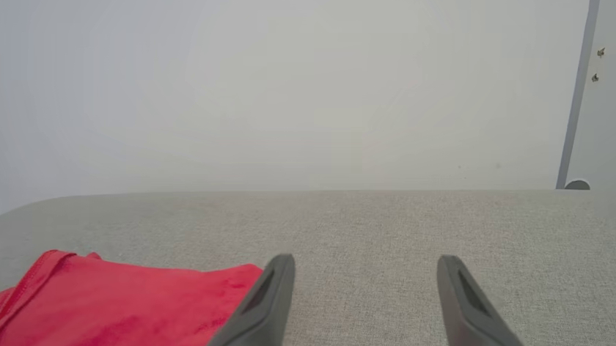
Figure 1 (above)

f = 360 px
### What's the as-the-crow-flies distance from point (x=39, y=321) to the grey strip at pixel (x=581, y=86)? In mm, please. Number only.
707

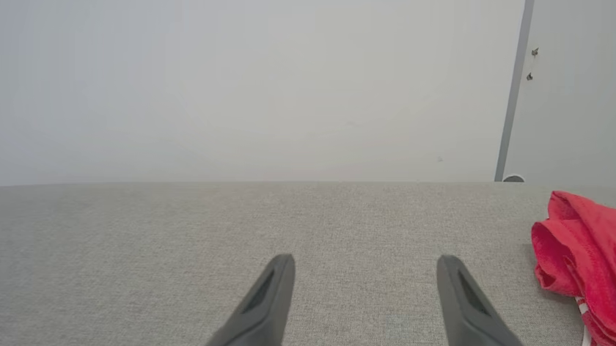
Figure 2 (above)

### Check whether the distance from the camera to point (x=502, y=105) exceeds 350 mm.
yes

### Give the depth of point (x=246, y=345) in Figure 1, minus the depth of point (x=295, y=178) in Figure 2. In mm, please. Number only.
-600

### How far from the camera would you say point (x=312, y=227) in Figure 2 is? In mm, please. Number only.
342

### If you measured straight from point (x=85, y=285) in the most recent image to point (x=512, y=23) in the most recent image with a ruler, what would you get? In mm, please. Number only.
609

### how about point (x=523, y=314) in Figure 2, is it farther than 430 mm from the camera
no

